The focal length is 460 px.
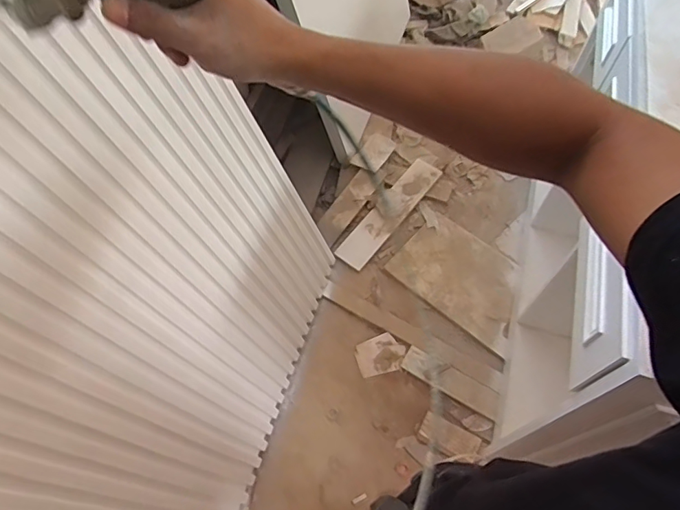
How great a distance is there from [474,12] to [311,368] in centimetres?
209.5

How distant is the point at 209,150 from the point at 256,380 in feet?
2.128

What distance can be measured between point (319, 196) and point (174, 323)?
1023 millimetres

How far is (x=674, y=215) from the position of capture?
248 mm

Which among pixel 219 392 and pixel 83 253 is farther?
pixel 219 392

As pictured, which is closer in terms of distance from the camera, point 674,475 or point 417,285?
point 674,475

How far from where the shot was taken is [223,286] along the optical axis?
114.1 centimetres

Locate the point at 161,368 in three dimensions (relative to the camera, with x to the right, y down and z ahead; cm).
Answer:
(-37.3, 23.7, 98.5)

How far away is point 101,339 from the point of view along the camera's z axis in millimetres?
844

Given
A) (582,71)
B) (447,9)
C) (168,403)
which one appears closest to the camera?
(168,403)

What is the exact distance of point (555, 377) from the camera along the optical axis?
47.79 inches

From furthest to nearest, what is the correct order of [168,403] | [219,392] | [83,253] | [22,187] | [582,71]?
[582,71]
[219,392]
[168,403]
[83,253]
[22,187]

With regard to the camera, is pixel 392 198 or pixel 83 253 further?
pixel 392 198

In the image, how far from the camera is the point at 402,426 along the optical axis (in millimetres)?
1451

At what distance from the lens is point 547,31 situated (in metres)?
2.375

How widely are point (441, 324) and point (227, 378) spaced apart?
753 mm

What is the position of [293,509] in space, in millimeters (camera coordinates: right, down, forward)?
(-134, 738, 1369)

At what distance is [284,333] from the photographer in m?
1.442

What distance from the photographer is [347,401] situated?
4.876 feet

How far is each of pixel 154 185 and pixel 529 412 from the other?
3.663ft

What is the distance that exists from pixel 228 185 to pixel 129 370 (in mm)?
477

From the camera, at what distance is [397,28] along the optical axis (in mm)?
2428

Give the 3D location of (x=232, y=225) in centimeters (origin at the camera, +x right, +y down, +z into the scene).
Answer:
(-26.8, -7.4, 116.5)
